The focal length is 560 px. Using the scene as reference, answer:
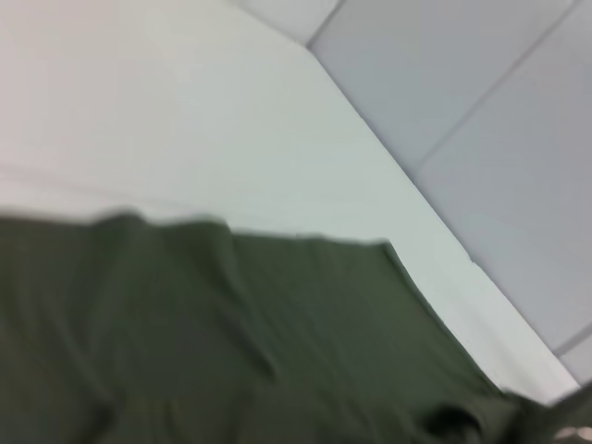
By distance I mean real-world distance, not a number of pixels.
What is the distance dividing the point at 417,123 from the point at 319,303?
62.7 cm

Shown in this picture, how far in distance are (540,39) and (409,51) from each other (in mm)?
235

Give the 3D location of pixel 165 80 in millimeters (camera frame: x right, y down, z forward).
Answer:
(-136, -158, 618)

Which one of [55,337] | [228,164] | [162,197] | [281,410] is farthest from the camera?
[228,164]

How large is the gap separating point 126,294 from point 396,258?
0.403 metres

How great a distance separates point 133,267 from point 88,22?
1.110 feet

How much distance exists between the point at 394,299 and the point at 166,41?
419mm

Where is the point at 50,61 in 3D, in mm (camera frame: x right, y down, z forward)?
(-205, -141, 487)

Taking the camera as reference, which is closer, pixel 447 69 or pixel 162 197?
pixel 162 197

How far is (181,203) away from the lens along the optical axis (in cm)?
47.0

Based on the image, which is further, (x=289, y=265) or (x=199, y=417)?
(x=289, y=265)

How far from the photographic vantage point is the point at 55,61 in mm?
492

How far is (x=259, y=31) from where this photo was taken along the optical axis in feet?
3.448

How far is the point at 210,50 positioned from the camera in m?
0.789

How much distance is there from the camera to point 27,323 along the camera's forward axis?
293 mm

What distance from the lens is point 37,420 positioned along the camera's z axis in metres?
0.260

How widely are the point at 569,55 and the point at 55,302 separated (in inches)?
33.41

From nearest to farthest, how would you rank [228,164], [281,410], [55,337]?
[55,337], [281,410], [228,164]

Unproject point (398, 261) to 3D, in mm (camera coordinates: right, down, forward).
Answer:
(131, 43, 680)

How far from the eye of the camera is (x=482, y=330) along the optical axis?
71.8 centimetres

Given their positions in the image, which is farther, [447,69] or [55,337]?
[447,69]

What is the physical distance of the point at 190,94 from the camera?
0.636 metres

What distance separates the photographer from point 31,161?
1.257ft
